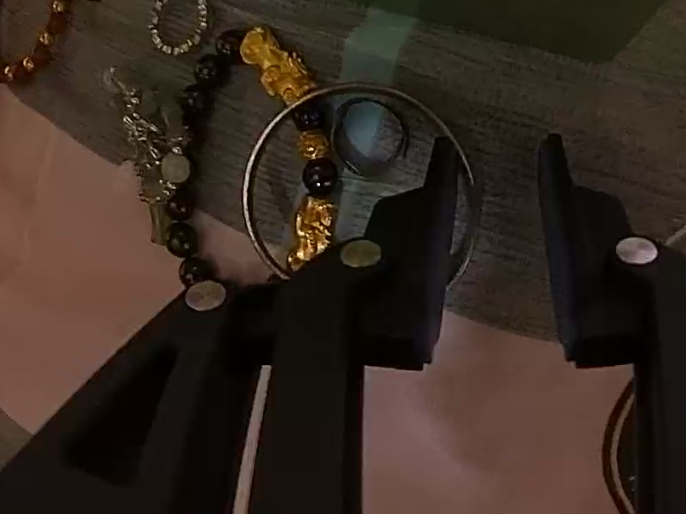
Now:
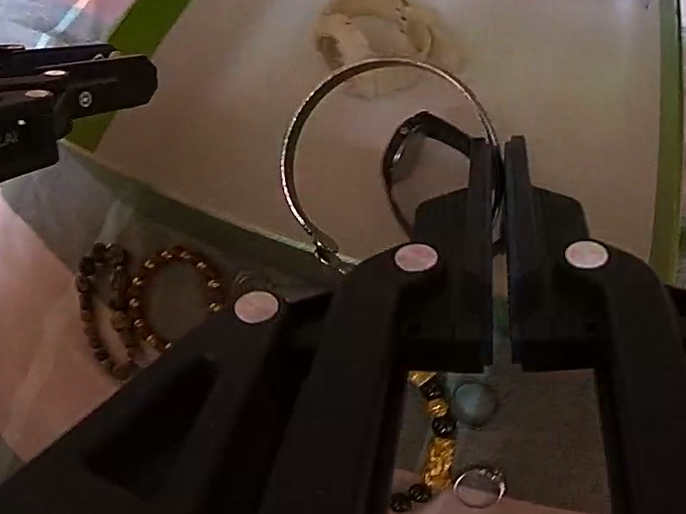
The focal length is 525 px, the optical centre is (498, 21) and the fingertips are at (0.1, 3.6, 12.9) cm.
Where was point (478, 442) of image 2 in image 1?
[374, 194]
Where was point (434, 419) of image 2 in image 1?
[306, 165]
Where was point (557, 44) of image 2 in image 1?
out of view
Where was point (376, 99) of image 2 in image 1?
out of view
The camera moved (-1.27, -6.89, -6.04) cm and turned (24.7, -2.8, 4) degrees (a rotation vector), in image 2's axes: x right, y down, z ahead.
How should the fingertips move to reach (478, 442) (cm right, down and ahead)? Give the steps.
Match in image 1: (374, 194)
Lens distortion: too large to triangulate
Estimated depth ≈ 15.6 cm
Right of the camera ≈ -0.8 cm
Down from the camera ≈ 16.5 cm
Offset = (right, down, depth) − fingertips = (-0.8, 16.5, 15.6) − (0.1, 3.6, 12.9) = (-0.9, 12.9, 2.7) cm
Between the fingers? no
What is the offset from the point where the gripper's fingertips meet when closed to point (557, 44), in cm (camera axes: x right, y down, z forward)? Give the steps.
Match in image 1: out of view, so can't triangulate
Estimated depth ≈ 29.5 cm
Right of the camera = (x − centre x) × depth / focal length = (557 − 498) × 29.5 / 525 = 3.3 cm
Down from the camera = (y − centre y) × depth / focal length = (44 − 21) × 29.5 / 525 = 1.3 cm
Offset = (right, down, depth) − fingertips = (3.3, 1.3, 29.5) − (0.1, 3.6, 12.9) = (3.2, -2.3, 16.6) cm
Between the fingers? no
